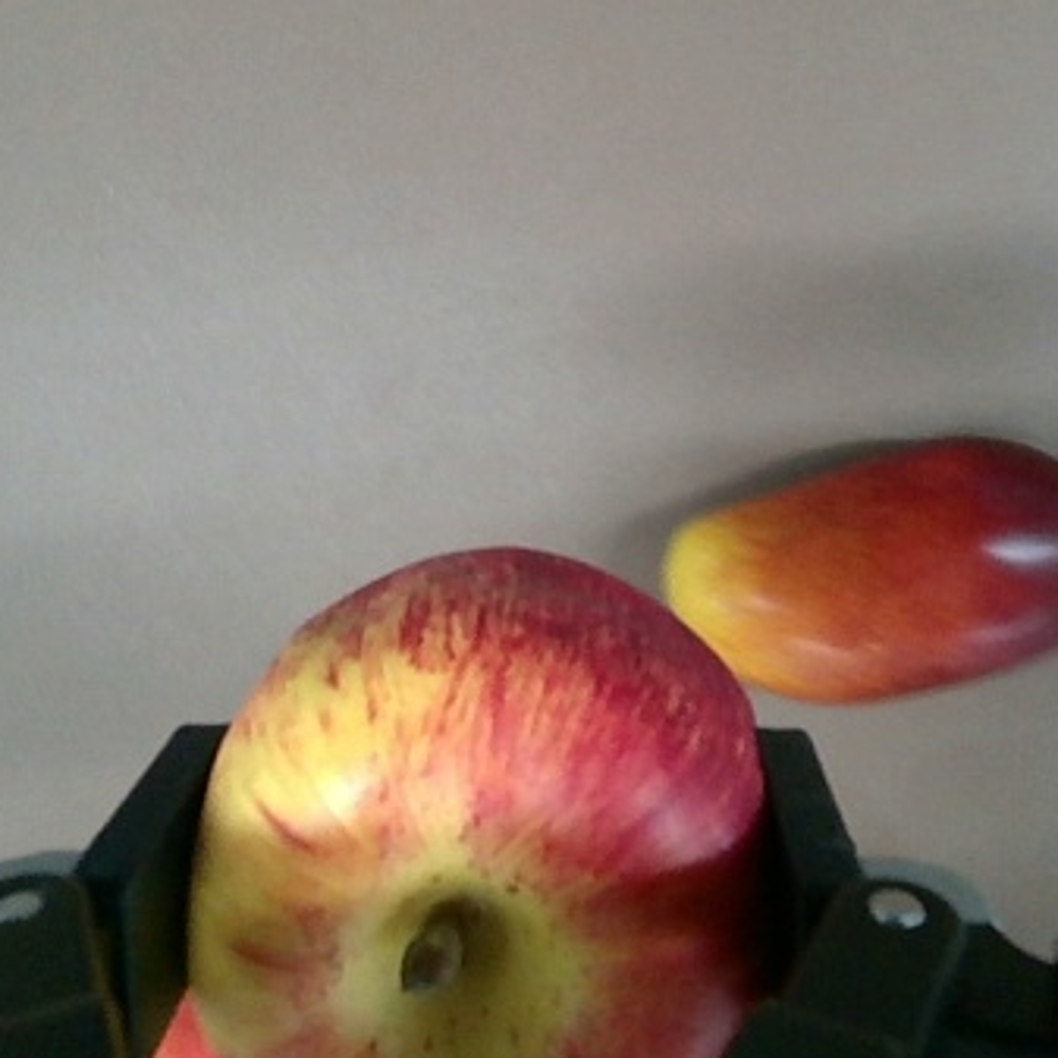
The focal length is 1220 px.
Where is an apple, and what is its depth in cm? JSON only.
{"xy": [902, 563], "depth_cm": 30.7}
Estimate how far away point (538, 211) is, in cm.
36.7
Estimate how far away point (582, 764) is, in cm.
12.8
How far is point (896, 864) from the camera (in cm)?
36.2
